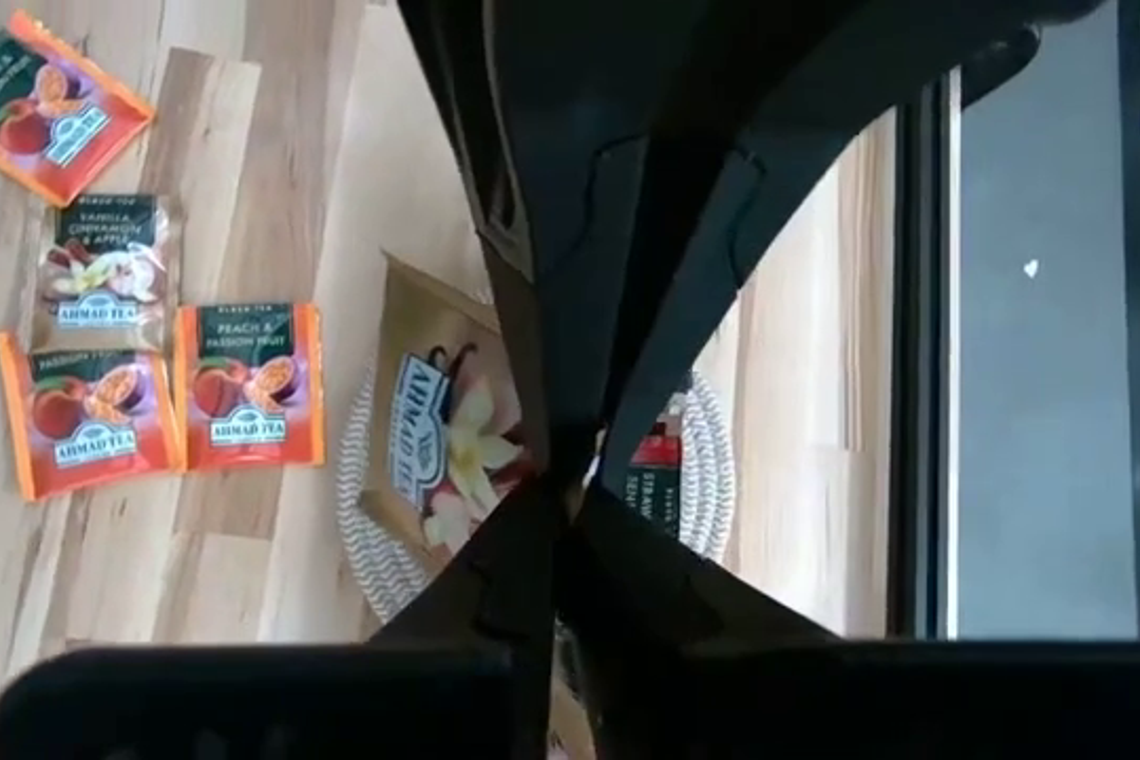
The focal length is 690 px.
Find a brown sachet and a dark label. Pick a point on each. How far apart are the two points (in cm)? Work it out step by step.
Brown sachet: at (104, 271), depth ≈ 30.7 cm
Dark label: at (104, 220), depth ≈ 31.3 cm
Difference in the image plane ≈ 2.5 cm
Depth difference = 31.3 - 30.7 = 0.6 cm
Straight-line distance = √(difference in the image plane² + depth difference²) = √(2.5² + 0.6²) = 2.6 cm
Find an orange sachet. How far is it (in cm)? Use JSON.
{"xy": [30, 104], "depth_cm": 31.3}
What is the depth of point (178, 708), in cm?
3.5
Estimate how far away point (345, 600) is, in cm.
31.2
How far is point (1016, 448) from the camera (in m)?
1.400
